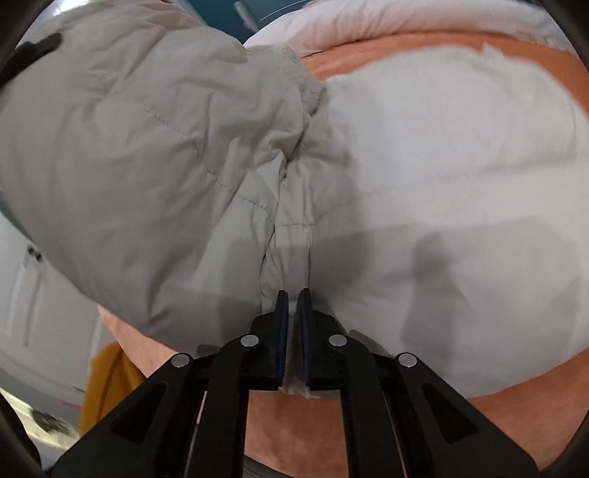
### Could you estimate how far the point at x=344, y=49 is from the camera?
0.541 m.

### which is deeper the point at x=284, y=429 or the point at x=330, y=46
The point at x=330, y=46.

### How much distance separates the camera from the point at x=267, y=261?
0.131 m.

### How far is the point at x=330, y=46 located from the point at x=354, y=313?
0.956 m.

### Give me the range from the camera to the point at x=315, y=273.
0.126 m.

